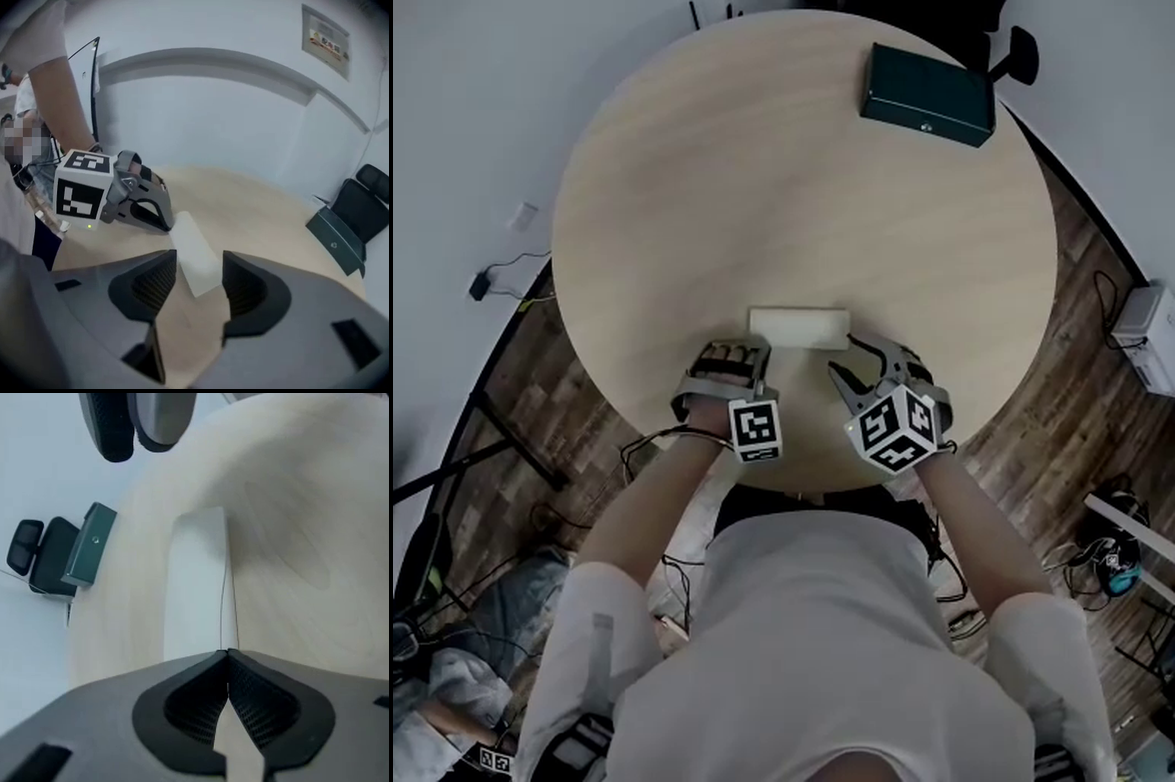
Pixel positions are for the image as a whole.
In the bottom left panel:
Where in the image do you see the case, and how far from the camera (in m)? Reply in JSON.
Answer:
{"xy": [195, 583], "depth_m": 0.151}

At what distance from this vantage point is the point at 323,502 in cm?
9.5

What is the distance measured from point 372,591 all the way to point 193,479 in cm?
26.7

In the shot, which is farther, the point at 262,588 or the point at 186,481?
the point at 186,481

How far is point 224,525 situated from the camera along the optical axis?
146mm

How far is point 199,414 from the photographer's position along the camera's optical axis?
1.208 ft

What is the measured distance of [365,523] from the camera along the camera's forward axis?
72mm

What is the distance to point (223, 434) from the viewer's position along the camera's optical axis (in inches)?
8.84

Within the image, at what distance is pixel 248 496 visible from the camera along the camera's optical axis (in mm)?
148

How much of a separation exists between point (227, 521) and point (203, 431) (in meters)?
0.319

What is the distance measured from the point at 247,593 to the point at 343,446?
0.552 ft

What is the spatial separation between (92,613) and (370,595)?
492 millimetres

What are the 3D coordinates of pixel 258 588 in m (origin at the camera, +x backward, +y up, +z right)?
(-0.120, -0.001, 0.048)

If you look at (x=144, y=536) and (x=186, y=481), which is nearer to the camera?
(x=186, y=481)

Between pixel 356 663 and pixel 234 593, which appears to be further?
pixel 234 593

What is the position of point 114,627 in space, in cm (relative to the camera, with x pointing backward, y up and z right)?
(-27.9, -6.9, -13.8)

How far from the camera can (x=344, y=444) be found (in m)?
0.083

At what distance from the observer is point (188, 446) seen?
0.997 feet
